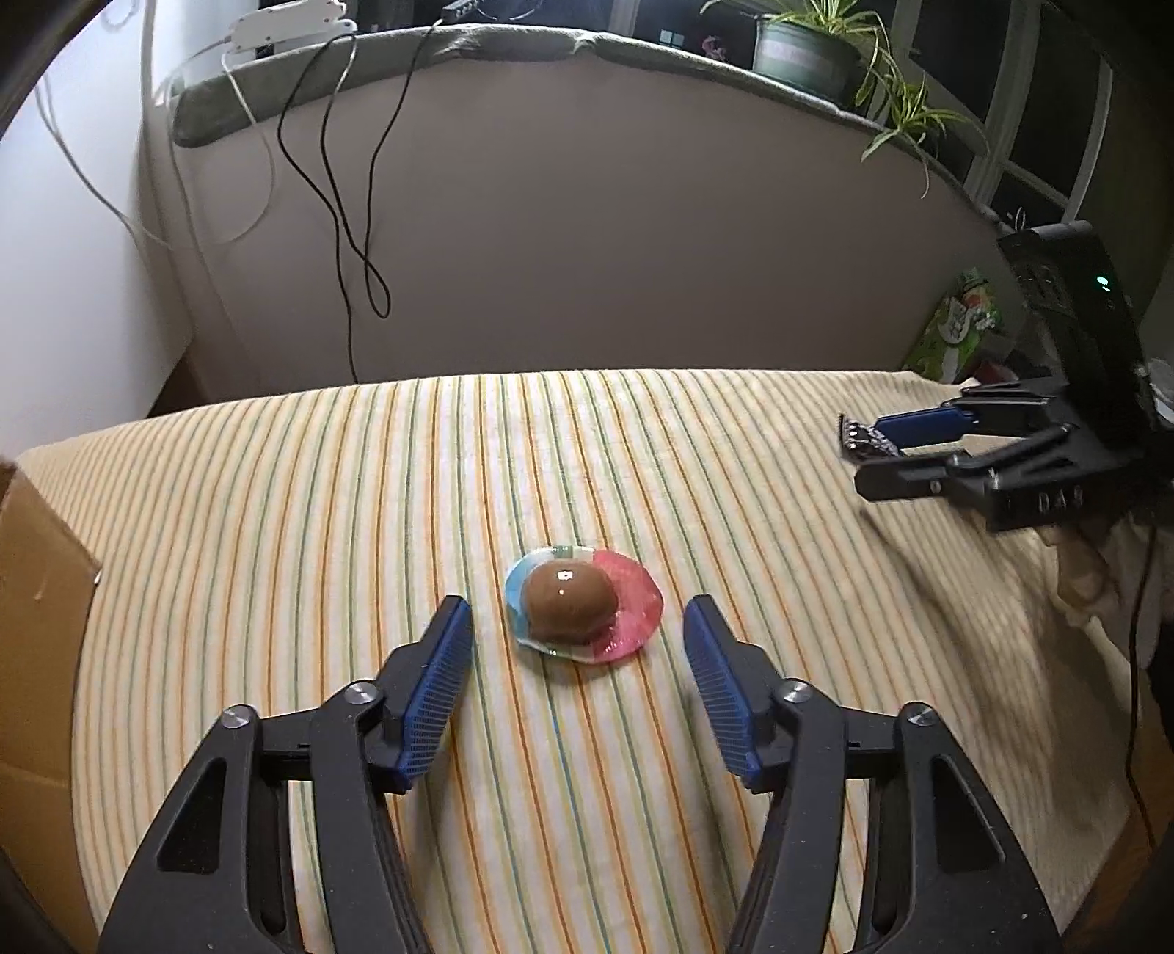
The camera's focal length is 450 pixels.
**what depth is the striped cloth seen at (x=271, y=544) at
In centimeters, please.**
About 13.2 cm.

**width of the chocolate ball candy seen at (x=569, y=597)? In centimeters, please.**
About 2.8 cm.

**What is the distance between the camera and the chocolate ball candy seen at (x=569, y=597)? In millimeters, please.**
About 124 mm.

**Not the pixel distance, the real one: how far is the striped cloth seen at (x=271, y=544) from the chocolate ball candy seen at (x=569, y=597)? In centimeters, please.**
About 10.6 cm.

